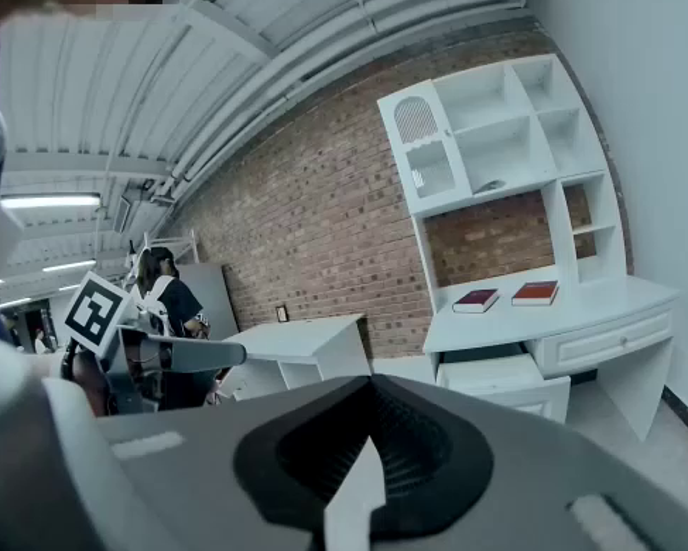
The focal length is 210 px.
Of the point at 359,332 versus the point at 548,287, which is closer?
the point at 548,287

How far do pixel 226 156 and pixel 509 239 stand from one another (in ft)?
8.633

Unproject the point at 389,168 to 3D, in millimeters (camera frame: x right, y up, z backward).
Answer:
(275, 679, -1246)

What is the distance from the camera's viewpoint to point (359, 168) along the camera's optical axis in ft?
4.396

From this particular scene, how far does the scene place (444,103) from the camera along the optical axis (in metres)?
0.922

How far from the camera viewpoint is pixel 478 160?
92.8cm

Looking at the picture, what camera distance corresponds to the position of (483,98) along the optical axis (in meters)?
0.822

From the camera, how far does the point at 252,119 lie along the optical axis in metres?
1.548

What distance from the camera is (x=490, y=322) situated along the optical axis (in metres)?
0.675

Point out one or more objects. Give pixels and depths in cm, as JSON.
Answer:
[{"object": "open drawer", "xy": [507, 380], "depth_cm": 57.7}]

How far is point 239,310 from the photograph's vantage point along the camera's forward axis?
2.247m

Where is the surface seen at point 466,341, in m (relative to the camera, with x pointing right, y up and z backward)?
(0.397, -0.220, -0.614)

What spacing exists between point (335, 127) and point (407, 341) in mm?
1602

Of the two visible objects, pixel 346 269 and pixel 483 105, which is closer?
pixel 483 105

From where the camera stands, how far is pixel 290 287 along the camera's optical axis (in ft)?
5.924

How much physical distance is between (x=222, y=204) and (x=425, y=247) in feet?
7.060

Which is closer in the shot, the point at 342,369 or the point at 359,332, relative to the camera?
the point at 342,369

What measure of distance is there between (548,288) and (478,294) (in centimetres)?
32.9
